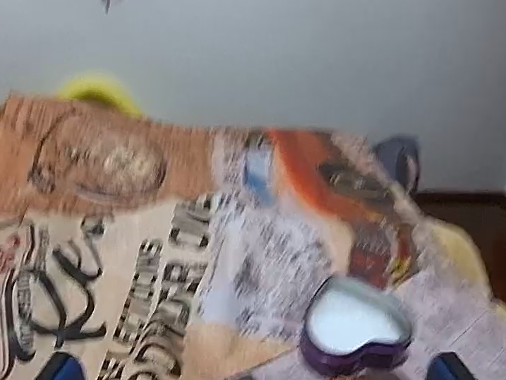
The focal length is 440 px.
Query: In the real world, how wide is the purple heart-shaped tin at [356, 328] in metres?
Result: 0.097 meters
Query: what's the real distance the purple heart-shaped tin at [356, 328] to the printed blanket at [142, 277]
(Unit: metres)
Result: 0.206 meters
